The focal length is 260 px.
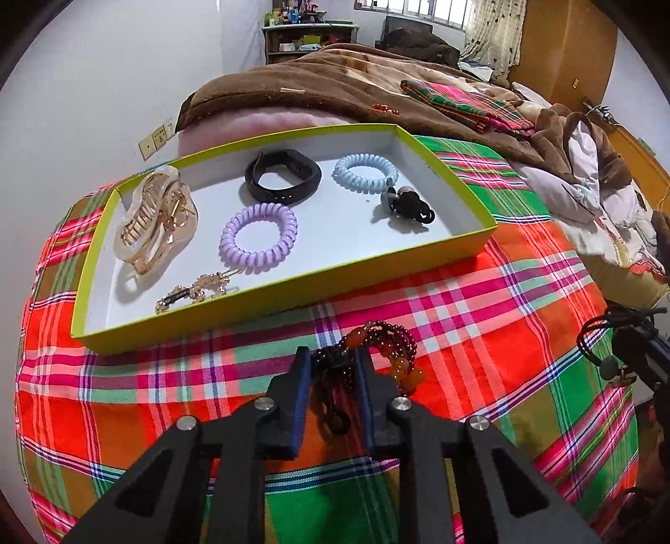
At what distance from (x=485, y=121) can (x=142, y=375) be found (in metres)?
0.681

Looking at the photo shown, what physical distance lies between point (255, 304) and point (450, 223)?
0.155 meters

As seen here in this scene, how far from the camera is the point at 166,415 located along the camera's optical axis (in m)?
0.105

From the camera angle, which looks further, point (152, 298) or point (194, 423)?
point (152, 298)

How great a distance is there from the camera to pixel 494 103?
22.30 inches

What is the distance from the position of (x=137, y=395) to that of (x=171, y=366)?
0.097ft

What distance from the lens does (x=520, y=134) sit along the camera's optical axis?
19.34 inches

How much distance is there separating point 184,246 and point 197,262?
21 millimetres

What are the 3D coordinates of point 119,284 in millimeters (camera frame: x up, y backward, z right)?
(2, -145, -158)

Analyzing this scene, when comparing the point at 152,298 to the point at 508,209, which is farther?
the point at 508,209

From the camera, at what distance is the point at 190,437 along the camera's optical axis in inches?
2.39

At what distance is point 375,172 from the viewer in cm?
21.4

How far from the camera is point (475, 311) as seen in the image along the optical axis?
14.6 cm

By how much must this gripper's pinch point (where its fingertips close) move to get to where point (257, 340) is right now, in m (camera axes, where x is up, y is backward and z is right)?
(0.007, 0.000, -0.039)

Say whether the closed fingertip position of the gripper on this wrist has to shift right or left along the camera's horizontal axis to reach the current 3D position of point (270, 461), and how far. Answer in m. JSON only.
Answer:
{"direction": "left", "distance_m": 0.029}

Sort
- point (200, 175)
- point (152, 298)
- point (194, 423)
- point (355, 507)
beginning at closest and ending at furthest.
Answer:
point (194, 423) → point (355, 507) → point (152, 298) → point (200, 175)

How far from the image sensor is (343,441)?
0.351 feet

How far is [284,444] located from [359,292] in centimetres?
9.8

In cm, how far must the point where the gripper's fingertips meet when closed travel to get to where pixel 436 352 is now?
5.9

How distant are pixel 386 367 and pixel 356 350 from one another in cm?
2.4

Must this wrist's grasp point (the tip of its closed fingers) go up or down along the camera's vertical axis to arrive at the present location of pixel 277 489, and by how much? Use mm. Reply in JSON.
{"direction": "down", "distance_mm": 61}

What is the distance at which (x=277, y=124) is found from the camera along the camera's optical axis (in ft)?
1.083

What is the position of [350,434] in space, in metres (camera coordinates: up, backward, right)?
(-0.070, -0.109, 0.009)

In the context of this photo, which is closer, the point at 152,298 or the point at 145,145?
the point at 152,298

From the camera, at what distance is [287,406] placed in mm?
81

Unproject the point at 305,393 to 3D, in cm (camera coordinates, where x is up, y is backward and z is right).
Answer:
(-4.0, -9.1, -1.0)

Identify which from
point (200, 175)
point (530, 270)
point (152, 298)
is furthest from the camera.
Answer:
point (200, 175)
